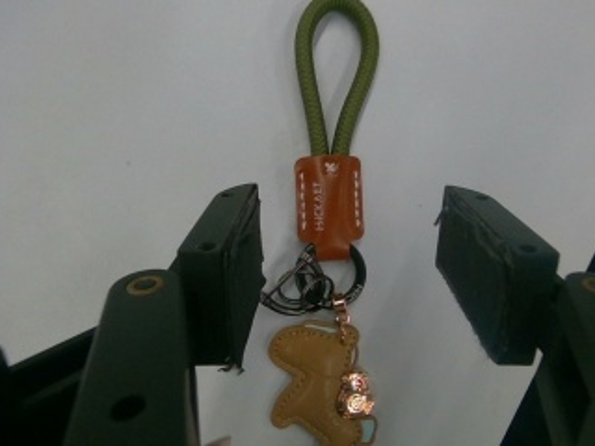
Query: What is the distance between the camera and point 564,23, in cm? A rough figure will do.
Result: 17
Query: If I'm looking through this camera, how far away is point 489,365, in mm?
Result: 167
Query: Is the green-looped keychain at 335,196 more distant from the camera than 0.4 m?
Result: No
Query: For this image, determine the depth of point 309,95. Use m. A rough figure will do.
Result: 0.16
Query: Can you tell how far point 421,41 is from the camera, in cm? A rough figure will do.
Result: 16
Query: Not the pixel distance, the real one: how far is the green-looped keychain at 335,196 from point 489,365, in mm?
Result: 100
